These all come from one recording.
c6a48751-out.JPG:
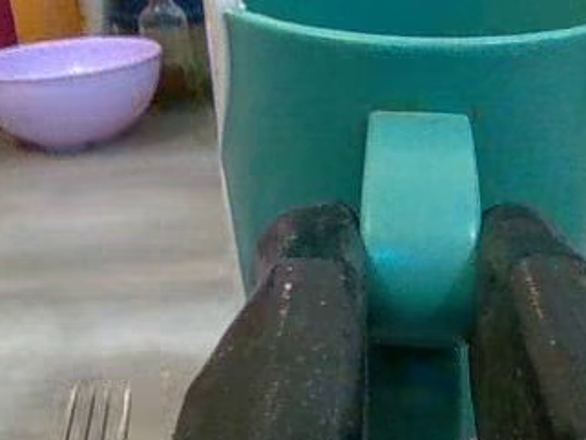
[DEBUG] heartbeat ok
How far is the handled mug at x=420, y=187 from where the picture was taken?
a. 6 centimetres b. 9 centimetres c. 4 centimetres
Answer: b
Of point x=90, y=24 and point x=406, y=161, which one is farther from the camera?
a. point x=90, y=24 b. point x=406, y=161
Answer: a
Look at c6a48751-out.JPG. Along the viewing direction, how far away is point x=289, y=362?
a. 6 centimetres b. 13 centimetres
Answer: a
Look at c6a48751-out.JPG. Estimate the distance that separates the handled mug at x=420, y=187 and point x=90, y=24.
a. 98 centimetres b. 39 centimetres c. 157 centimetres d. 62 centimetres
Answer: d
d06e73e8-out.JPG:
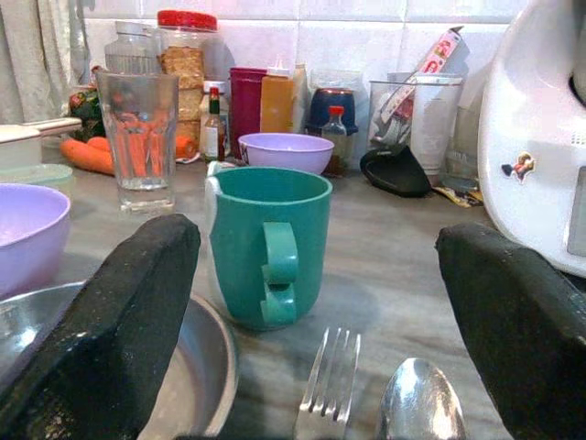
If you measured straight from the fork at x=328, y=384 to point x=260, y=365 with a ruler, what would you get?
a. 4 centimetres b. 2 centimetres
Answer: a
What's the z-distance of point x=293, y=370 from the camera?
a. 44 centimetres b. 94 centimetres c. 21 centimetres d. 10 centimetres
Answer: c
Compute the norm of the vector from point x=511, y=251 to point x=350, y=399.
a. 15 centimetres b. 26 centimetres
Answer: a
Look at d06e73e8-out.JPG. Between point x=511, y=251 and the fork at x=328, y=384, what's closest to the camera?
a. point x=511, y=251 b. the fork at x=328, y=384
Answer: a
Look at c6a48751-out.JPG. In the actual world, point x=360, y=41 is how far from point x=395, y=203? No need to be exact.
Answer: 3 centimetres.
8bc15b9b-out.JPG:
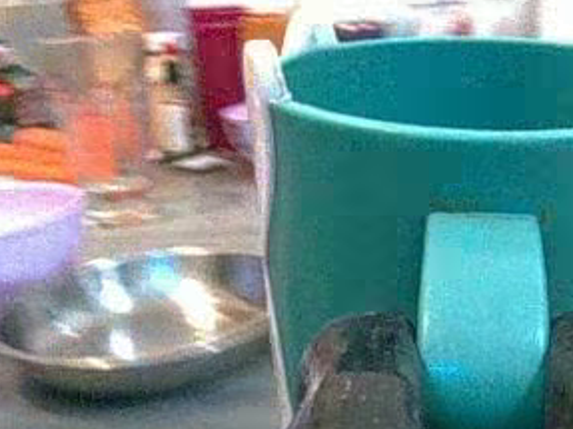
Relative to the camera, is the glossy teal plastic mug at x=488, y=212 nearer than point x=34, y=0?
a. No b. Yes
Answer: b
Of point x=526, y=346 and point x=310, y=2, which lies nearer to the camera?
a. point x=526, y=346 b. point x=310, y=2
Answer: a
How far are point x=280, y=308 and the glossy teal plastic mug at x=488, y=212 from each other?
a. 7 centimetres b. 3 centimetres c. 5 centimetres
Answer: c
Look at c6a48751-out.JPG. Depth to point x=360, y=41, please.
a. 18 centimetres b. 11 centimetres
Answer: b
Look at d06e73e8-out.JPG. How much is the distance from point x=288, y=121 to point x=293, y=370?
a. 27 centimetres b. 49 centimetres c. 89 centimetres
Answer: b
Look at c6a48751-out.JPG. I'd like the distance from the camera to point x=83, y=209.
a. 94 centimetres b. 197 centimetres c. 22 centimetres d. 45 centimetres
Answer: d
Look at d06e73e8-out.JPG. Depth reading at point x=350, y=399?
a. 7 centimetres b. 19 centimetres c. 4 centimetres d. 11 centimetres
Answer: b
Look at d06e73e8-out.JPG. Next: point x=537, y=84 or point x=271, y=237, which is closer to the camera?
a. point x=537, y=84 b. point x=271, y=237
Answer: b
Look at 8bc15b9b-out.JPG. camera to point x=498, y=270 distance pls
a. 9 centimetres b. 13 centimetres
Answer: a
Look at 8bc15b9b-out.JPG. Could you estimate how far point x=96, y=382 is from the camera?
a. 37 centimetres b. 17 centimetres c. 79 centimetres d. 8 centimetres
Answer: a
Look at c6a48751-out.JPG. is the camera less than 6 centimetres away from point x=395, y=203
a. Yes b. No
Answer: b
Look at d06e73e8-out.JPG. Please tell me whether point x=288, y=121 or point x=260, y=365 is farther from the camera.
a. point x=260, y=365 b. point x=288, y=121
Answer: b
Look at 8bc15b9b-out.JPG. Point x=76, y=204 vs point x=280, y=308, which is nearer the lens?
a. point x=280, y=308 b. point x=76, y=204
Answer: a
